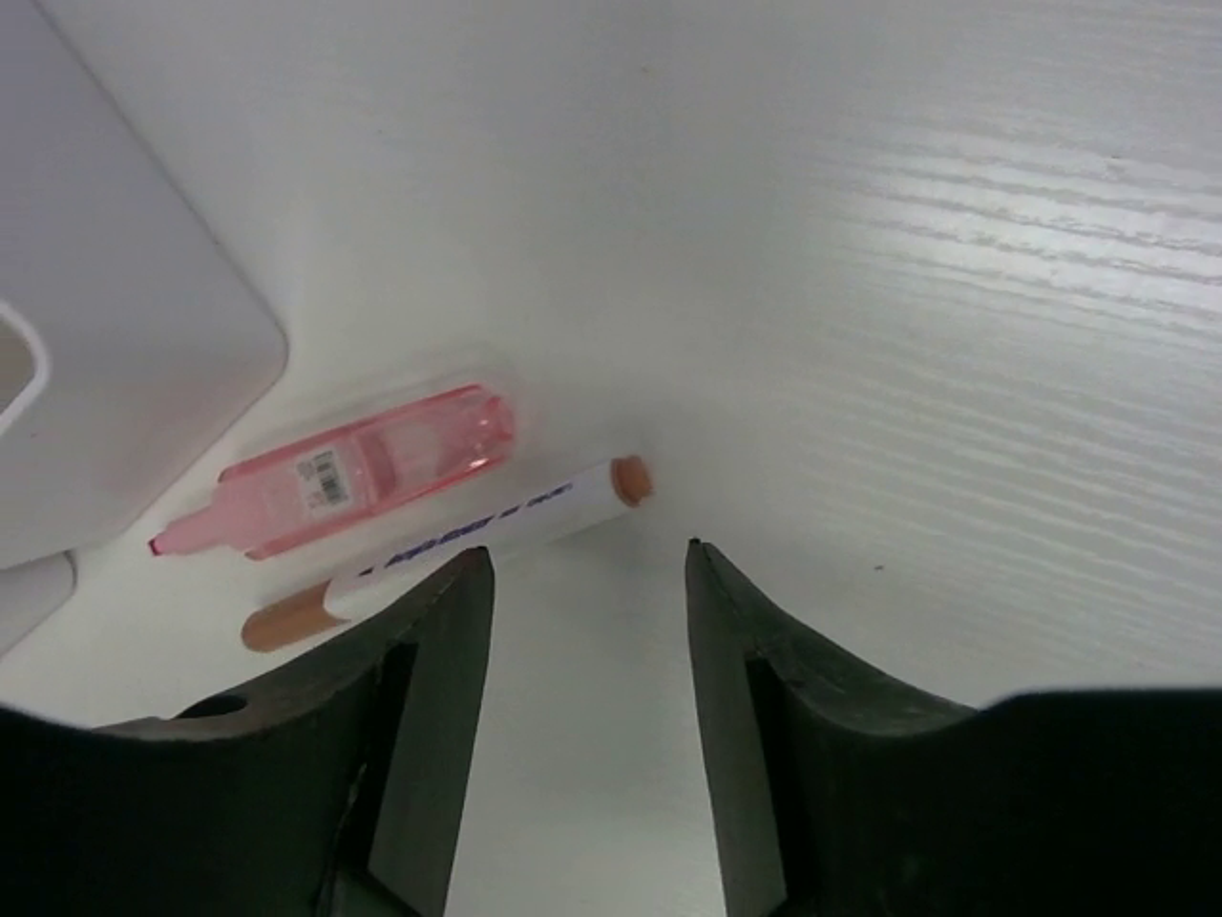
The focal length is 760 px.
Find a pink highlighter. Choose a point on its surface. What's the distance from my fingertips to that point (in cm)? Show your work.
Where the fingertips would meet: pixel (588, 561), depth: about 14.9 cm
Pink highlighter: pixel (287, 497), depth: about 19.2 cm
Forward = object depth - fingertip depth = 19.2 - 14.9 = 4.3 cm
Right of the fingertips: about -7.9 cm
Down from the fingertips: about -1.1 cm
Straight-line distance = sqrt(forward^2 + right^2 + down^2) = sqrt(4.3^2 + (-7.9)^2 + (-1.1)^2) = 9.1 cm
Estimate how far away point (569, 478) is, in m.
0.188
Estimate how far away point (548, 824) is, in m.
0.203
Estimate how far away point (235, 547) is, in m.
0.200
